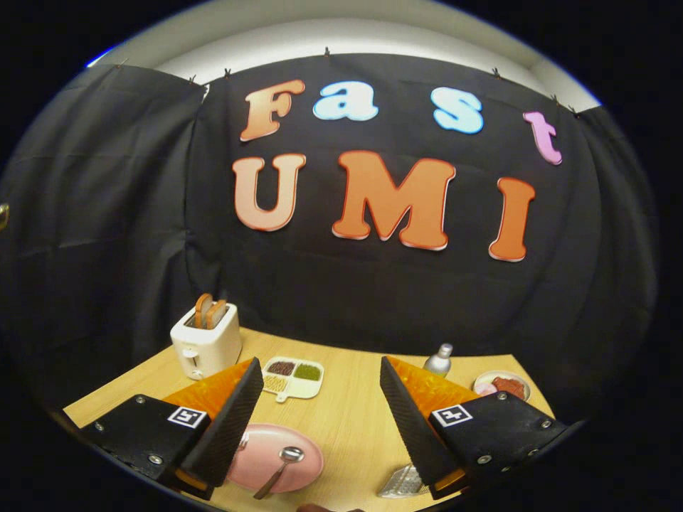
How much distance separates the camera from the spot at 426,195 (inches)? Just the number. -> 25.1
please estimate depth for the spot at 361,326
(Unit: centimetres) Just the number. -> 76.6
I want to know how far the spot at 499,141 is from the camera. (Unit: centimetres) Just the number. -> 53.6
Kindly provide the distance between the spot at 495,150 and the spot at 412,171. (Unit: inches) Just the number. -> 12.4
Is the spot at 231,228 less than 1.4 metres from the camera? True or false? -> True.
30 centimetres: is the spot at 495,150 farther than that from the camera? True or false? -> True.
